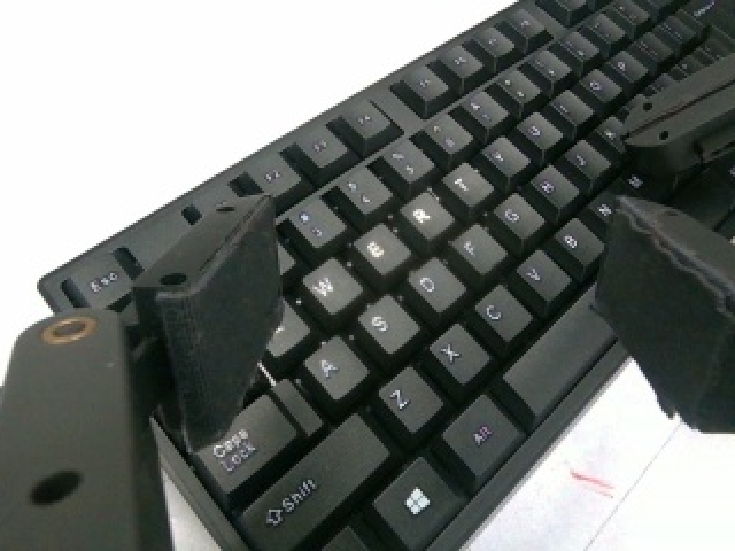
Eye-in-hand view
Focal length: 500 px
1. Guess how far the keyboard near x=426, y=230 is from the lens.
Approximately 0.153 m.
2. Guess how far the surface at x=671, y=331 is from the lens.
Approximately 0.081 m.
3. Guess how far the surface at x=439, y=423 is from the lens.
Approximately 0.133 m.
